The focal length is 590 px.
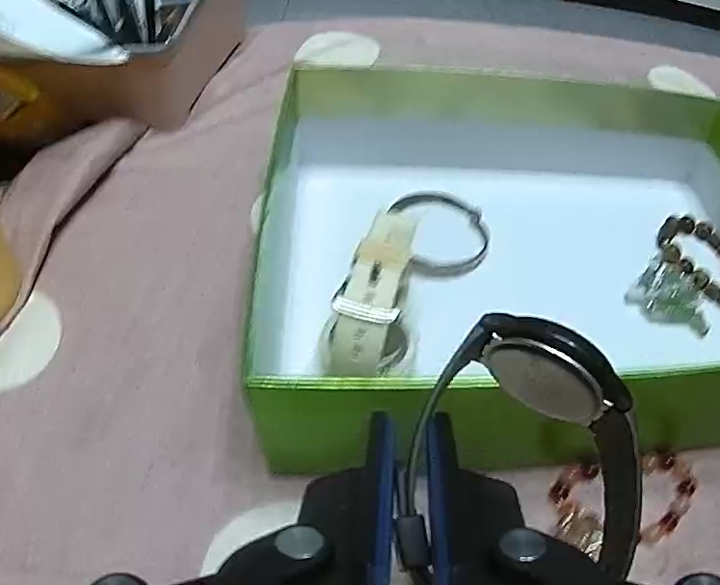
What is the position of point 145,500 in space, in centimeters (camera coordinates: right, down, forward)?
(-8.9, 8.5, 22.2)

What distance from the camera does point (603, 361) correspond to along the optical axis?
117mm

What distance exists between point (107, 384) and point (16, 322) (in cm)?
7.2

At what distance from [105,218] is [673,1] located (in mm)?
2051

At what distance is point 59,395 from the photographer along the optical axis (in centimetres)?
25.2

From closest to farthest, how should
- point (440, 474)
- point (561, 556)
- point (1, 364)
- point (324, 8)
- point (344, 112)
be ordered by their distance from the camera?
point (561, 556)
point (440, 474)
point (1, 364)
point (344, 112)
point (324, 8)

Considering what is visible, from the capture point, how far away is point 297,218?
330 millimetres

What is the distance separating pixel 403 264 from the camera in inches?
9.11

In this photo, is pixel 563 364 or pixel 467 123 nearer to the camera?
pixel 563 364

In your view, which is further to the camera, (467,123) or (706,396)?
(467,123)

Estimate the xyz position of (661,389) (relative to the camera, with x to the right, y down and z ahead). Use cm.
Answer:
(10.6, 3.5, 18.8)

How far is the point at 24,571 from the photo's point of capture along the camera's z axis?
0.196 metres

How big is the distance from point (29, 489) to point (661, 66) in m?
0.599

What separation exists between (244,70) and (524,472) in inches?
14.50

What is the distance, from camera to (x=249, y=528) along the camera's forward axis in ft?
0.715

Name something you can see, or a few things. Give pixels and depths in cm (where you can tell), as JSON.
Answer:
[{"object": "red bead bracelet", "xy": [663, 501]}, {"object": "brown bead bracelet", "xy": [706, 260]}, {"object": "pink polka-dot tabletop", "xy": [99, 438], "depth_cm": 24.0}, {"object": "green trinket", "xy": [673, 304], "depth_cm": 28.5}, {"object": "green box", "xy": [696, 409], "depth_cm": 20.2}, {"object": "cream watch", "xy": [374, 294], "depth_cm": 22.2}]

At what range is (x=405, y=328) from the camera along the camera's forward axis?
0.269 meters

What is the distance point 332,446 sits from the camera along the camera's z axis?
0.211 meters
